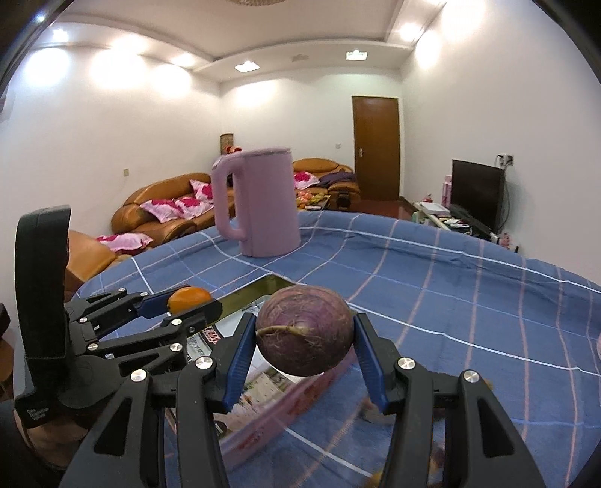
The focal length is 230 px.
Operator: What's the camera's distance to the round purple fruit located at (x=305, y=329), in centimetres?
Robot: 9 cm
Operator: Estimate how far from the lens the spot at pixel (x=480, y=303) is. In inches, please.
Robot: 11 in
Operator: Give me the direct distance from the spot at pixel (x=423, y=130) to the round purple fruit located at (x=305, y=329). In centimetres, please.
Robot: 355 cm
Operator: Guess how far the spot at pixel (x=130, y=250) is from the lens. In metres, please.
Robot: 1.18 m
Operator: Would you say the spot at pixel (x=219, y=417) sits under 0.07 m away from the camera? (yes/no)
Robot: No
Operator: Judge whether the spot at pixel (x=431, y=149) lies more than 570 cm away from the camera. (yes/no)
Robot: No
